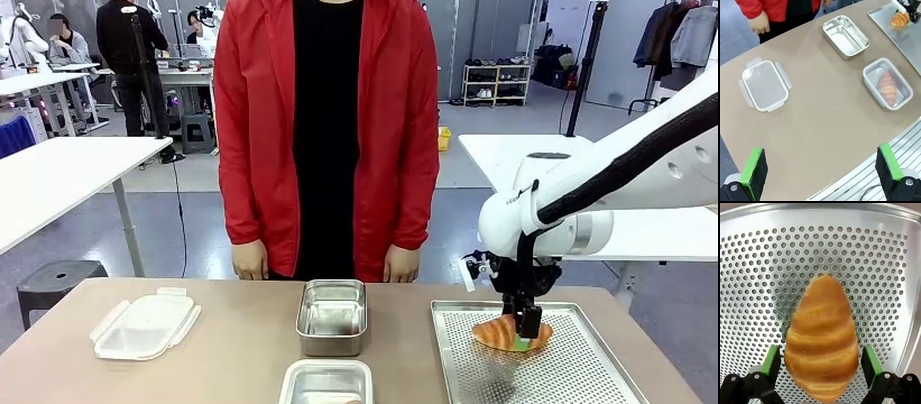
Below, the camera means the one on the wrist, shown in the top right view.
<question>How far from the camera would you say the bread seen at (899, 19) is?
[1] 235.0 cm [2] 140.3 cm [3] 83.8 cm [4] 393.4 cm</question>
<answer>3</answer>
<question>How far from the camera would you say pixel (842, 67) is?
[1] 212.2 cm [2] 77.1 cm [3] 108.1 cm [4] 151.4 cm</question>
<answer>2</answer>
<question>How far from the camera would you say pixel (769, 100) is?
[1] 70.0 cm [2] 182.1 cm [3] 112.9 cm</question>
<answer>1</answer>
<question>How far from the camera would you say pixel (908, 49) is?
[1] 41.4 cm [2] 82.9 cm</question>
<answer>2</answer>
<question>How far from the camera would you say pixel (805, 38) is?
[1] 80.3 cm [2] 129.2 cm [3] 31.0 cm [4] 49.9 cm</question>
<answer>1</answer>
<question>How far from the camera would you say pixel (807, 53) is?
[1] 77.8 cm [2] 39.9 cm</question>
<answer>1</answer>
